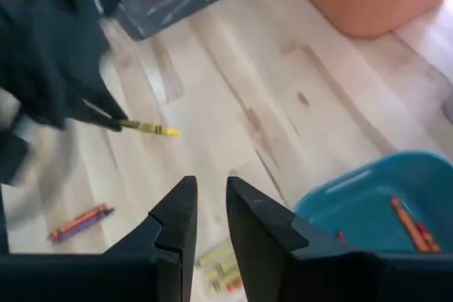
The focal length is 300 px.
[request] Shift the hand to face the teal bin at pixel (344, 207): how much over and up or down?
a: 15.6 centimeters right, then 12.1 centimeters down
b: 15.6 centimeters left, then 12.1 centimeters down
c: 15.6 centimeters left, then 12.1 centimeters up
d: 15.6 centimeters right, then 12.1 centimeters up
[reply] a: 15.6 centimeters right, then 12.1 centimeters down
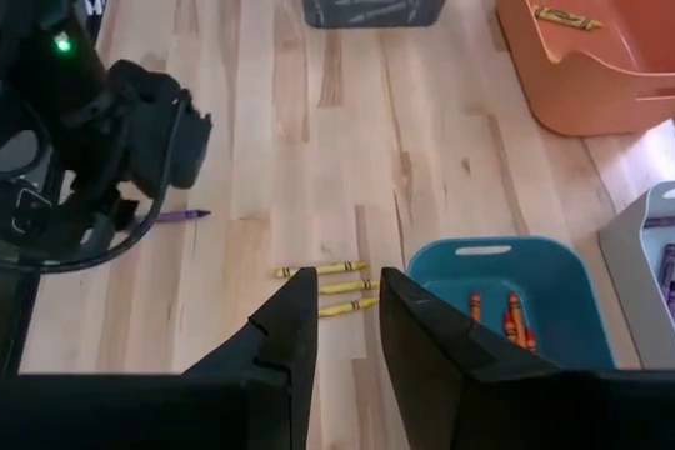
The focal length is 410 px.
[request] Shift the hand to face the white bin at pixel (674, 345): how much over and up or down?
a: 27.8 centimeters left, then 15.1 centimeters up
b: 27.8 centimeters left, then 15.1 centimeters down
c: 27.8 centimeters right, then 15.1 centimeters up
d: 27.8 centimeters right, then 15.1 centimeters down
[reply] d: 27.8 centimeters right, then 15.1 centimeters down
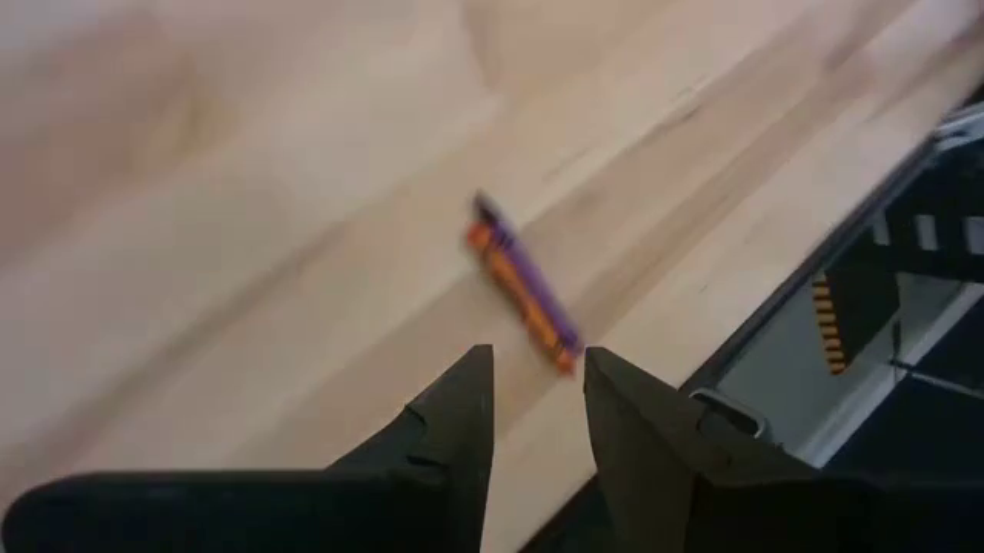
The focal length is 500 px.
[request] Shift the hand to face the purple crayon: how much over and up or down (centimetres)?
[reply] 1.5 centimeters left, then 1.2 centimeters up.
